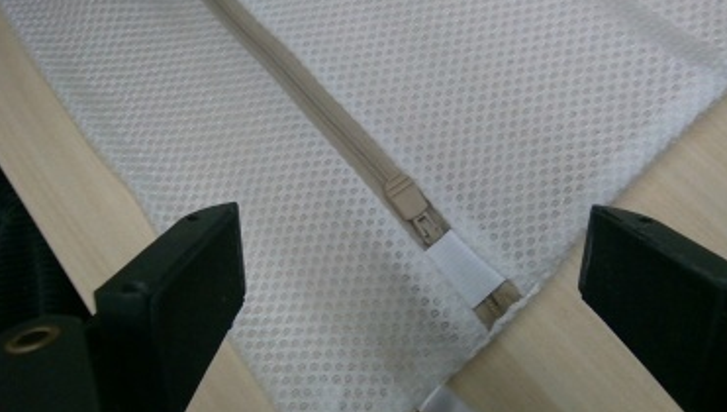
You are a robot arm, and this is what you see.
- For this image, determine the depth of the beige zipper at (294,83). [cm]
- about 17 centimetres
- What's the camera's distance to the surface at (698,14) (cm)?
- about 15 centimetres
- In this image, is the surface at (704,373) over 4 centimetres away from the camera?
- yes
- Can you tell me which is farther away, the surface at (79,179) or the surface at (441,216)?
- the surface at (79,179)
